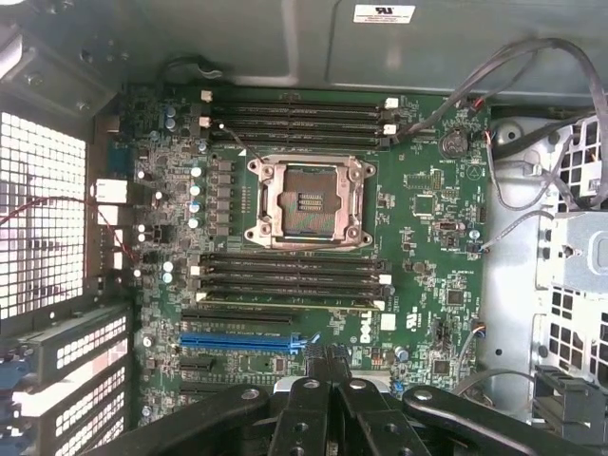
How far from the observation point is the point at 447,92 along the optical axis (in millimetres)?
296

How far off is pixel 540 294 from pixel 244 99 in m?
0.296

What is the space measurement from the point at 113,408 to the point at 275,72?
0.285 metres

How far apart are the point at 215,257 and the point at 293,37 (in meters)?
0.171

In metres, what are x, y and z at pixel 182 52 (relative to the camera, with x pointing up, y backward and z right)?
(0.125, -0.257, -0.083)

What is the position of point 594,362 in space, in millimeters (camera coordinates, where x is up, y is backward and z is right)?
(-94, -268, 211)

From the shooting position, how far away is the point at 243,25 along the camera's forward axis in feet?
0.716

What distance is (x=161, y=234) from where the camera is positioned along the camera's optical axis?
0.972 feet

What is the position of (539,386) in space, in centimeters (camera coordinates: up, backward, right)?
(-11.7, -28.1, 17.9)

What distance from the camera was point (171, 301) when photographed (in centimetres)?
30.9

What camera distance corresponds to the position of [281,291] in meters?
0.305

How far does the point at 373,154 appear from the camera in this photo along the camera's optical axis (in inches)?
11.94

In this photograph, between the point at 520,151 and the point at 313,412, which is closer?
the point at 313,412

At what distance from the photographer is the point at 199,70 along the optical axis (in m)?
0.279

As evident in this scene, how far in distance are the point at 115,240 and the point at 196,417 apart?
24.4 centimetres

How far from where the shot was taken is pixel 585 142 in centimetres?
28.8

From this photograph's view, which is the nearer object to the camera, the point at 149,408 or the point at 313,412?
the point at 313,412

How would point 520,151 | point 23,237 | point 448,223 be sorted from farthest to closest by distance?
point 520,151
point 448,223
point 23,237

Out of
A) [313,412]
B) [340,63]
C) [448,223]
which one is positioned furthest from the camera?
[448,223]

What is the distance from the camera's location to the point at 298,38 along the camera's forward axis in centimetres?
22.8

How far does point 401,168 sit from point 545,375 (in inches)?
7.38

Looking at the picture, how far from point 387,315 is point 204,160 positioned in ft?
0.642

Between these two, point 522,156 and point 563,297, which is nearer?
point 563,297
